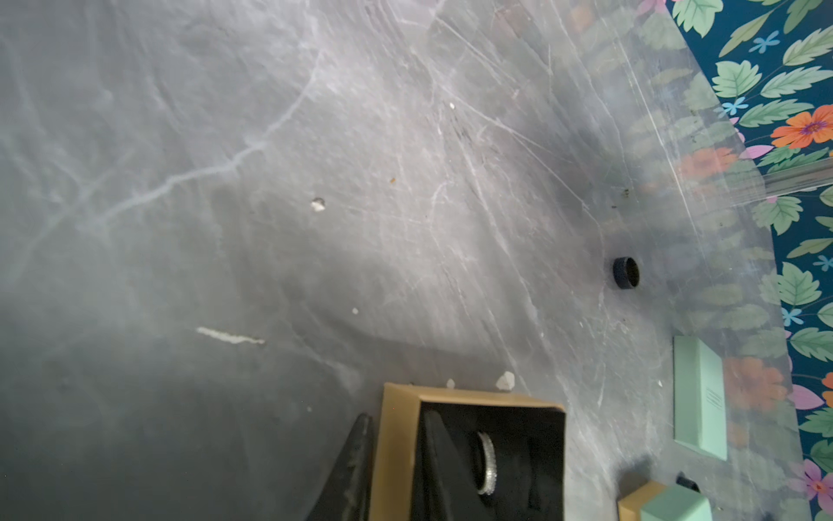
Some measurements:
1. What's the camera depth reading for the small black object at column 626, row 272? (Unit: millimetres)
213 millimeters.
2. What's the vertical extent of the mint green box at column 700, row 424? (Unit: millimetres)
16 millimeters.
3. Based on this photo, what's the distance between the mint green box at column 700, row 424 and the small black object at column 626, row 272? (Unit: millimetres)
121 millimeters.
